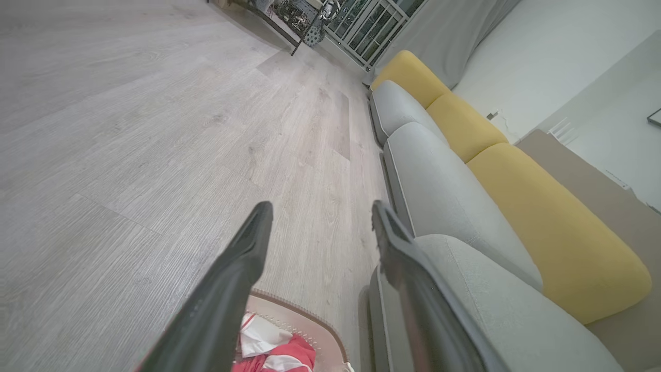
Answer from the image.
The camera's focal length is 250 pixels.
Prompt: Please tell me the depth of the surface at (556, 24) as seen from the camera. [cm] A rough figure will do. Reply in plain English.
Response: In this image, the depth of the surface at (556, 24) is roughly 239 cm.

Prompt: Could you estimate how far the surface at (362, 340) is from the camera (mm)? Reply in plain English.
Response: Seen from the camera, the surface at (362, 340) lies at a depth of 691 mm.

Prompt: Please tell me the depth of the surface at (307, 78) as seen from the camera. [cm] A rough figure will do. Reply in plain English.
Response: The z-distance from the camera to the surface at (307, 78) is 201 cm.

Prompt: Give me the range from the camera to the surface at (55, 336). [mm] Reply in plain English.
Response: In this image, the depth of the surface at (55, 336) is roughly 346 mm.

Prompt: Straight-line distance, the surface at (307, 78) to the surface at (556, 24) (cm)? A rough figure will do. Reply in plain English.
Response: Measured point to point, the surface at (307, 78) and the surface at (556, 24) are 260 cm apart.

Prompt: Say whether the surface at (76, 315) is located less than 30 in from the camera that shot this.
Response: yes

